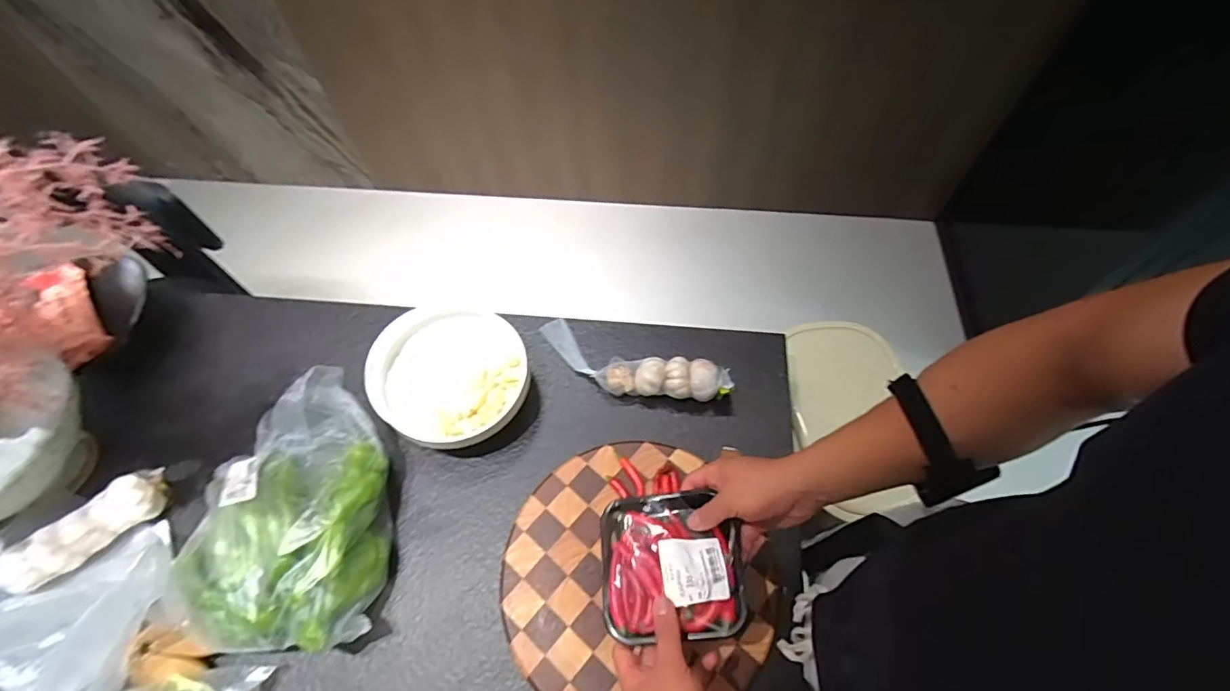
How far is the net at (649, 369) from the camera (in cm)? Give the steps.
Edges: (539, 332), (734, 386)
Real span: about 29.2 cm
Span in pixels = sqrt((734 - 539)^2 + (386 - 332)^2) = 202 px
Focal length: about 520 px
Depth = focal length * real span / span in pixels = 520 * 29.2 / 202 = 75.2 cm
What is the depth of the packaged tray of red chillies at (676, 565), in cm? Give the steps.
Edges: (688, 490), (688, 641)
Real span: about 14.9 cm
Span in pixels = 641 - 490 = 151 px
Depth = focal length * real span / span in pixels = 520 * 14.9 / 151 = 51.3 cm
